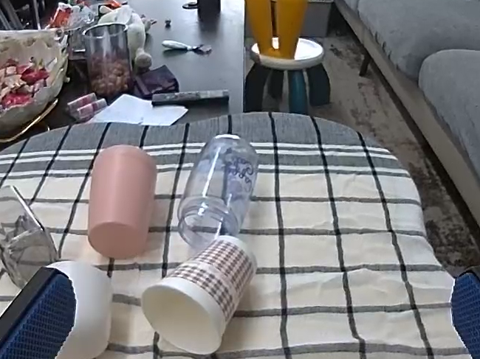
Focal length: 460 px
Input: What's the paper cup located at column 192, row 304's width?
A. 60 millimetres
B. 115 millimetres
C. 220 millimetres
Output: A. 60 millimetres
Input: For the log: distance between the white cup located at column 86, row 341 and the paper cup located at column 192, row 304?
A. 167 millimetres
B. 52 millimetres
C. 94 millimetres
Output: C. 94 millimetres
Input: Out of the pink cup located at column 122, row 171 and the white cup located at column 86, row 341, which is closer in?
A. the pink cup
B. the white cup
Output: B. the white cup
